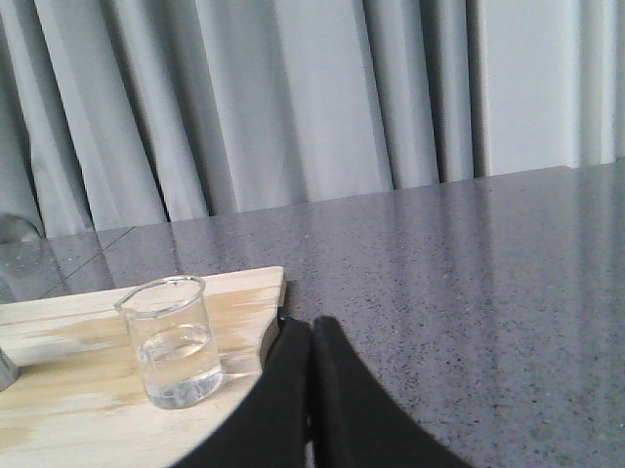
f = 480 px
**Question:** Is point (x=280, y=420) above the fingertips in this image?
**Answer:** No

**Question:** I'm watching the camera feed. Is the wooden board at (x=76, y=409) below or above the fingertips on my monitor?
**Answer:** Below

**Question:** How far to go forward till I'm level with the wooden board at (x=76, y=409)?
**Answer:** ~12.7 centimeters

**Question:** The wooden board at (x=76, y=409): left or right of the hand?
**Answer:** Left

